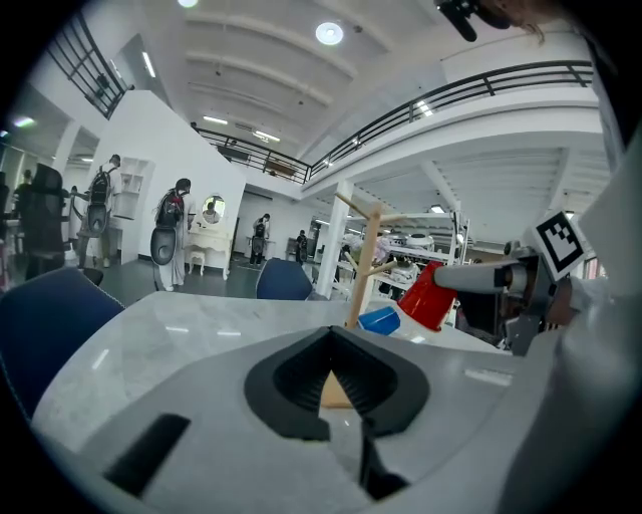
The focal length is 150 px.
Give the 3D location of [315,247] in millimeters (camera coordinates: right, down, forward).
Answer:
(-376, -185, 5490)

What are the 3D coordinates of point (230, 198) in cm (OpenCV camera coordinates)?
(-191.2, -108.6, 264.1)

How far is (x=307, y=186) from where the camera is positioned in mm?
4342

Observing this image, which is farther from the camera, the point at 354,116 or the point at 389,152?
the point at 354,116

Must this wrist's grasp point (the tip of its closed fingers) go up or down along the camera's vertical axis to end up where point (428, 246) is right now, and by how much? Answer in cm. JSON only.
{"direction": "up", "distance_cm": 12.7}

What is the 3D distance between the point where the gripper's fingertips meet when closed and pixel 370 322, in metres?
0.17

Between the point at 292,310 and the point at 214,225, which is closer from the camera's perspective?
the point at 292,310

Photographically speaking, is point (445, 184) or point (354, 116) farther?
point (354, 116)

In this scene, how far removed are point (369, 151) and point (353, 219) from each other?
116.4cm

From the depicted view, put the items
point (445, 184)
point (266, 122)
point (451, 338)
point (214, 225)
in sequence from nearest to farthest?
point (451, 338), point (445, 184), point (214, 225), point (266, 122)

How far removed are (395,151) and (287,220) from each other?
441.7 centimetres

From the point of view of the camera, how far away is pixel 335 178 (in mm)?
3062

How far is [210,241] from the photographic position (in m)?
2.28

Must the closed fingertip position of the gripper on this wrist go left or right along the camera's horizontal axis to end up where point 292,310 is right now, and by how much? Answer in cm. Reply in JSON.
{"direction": "left", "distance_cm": 12.9}

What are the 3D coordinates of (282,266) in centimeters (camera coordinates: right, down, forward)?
(-33.3, 10.8, 113.1)

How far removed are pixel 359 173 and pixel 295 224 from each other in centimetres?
370.3

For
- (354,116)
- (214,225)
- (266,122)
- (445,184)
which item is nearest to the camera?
(445,184)

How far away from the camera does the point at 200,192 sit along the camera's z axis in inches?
90.00

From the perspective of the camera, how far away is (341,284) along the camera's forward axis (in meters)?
2.84

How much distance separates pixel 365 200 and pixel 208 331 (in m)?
4.05

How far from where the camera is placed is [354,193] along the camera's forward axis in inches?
138.80

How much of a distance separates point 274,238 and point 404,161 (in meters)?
4.68

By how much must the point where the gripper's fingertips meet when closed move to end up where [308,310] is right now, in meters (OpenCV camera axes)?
(-0.074, 0.168, 0.442)

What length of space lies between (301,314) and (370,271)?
362 millimetres

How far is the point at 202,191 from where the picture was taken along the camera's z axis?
230.4 centimetres

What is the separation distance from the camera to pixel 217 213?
2544mm

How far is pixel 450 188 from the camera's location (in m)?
2.35
